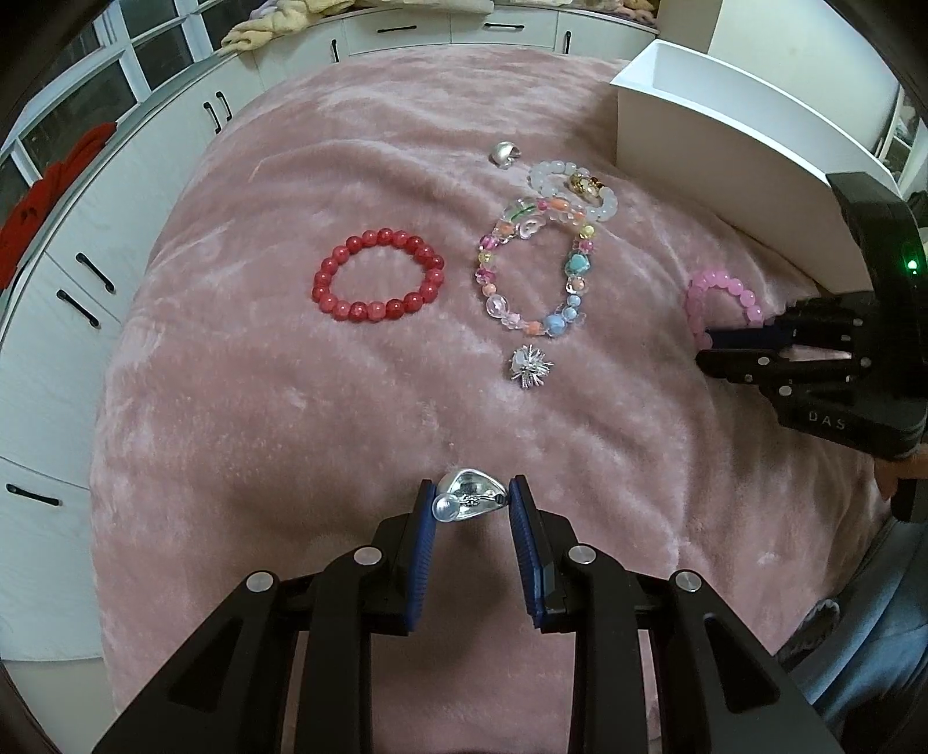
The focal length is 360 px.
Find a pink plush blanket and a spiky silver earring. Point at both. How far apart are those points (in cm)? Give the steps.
Pink plush blanket: pixel (289, 435), depth ≈ 15.0 cm
Spiky silver earring: pixel (529, 365), depth ≈ 16.5 cm
Difference in the image plane ≈ 11.6 cm
Depth difference = 16.5 − 15.0 = 1.5 cm
Straight-line distance = √(difference in the image plane² + depth difference²) = √(11.6² + 1.5²) = 11.7 cm
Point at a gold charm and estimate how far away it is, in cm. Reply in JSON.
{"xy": [590, 188], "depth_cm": 20.8}
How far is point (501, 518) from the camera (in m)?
0.145
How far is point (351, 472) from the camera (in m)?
0.147
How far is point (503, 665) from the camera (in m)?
0.124
